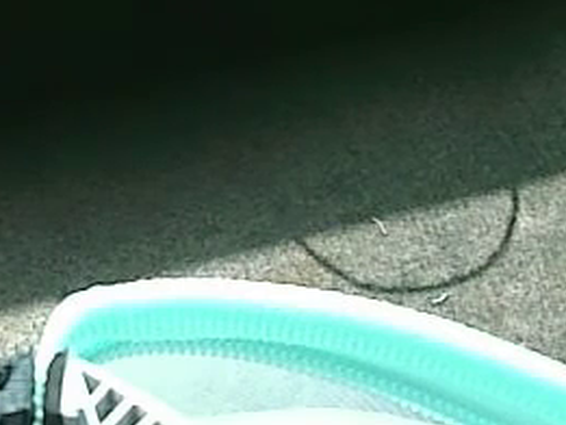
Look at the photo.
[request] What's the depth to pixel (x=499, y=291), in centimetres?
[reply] 34.1 cm.
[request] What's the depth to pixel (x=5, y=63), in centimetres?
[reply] 37.3 cm.
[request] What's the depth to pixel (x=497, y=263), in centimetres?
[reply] 34.6 cm.
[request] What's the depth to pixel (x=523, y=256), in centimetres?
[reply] 34.7 cm.
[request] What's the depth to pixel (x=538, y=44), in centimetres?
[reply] 38.4 cm.
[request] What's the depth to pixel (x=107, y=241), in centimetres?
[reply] 34.2 cm.
